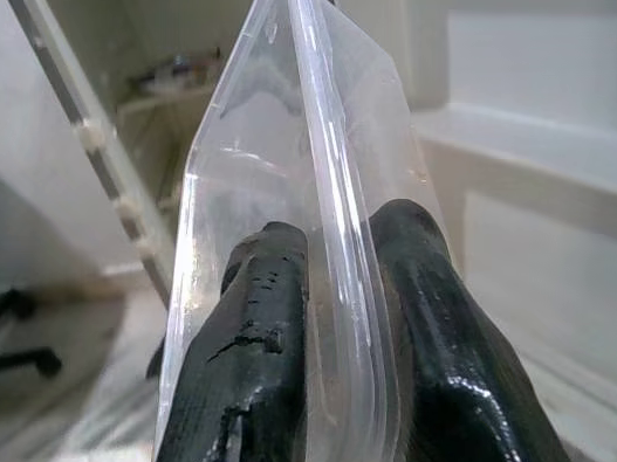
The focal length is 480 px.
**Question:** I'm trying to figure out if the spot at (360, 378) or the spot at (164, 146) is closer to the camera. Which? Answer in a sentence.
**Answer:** Between the spot at (164, 146) and the spot at (360, 378), the nearer to the camera turns out to be the spot at (360, 378).

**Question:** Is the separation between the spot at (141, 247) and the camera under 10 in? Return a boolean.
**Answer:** false

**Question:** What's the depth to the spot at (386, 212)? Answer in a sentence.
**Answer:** The z-distance from the camera to the spot at (386, 212) is 3.4 in.

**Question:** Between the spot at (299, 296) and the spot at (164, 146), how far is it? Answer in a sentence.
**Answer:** The Euclidean distance from the spot at (164, 146) to the spot at (299, 296) measures 33.5 in.

